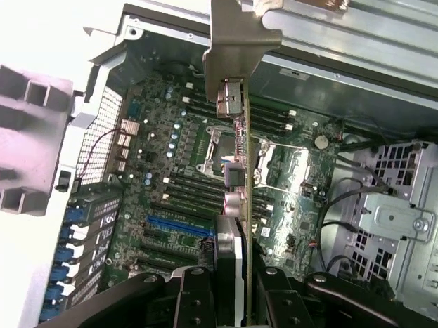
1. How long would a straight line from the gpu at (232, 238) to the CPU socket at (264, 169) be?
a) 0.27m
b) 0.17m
a)
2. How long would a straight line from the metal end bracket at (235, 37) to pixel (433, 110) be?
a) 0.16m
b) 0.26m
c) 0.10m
b)
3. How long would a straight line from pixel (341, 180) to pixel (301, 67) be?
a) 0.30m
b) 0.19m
b)
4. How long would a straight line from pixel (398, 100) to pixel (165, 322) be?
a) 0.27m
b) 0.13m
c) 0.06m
a)
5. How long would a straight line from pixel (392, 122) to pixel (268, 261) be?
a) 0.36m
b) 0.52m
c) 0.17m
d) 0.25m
d)
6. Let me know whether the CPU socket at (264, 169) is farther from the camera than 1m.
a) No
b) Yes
a)
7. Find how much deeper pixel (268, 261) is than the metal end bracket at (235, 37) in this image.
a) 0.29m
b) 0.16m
a)
